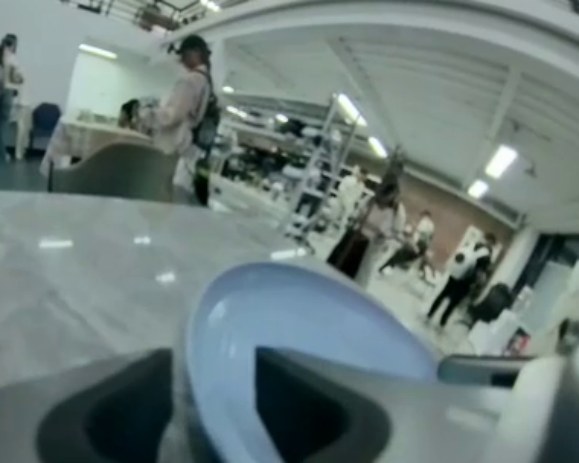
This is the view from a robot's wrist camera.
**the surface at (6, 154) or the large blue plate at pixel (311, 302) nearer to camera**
Weighing the surface at (6, 154) against the large blue plate at pixel (311, 302) for camera distance, the nearer is the large blue plate at pixel (311, 302).

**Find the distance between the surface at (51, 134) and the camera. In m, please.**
The distance between the camera and the surface at (51, 134) comes out to 1.83 m.

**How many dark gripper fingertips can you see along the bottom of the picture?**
There are two dark fingertips.

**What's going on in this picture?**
A gripper is close to a pale blue dish by a shiny grey marbled tabletop, with several people standing around a large, brightly lit room behind it.

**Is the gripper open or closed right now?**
The gripper is open.

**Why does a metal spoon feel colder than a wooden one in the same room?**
Metal conducts heat away from your hand faster than wood does.

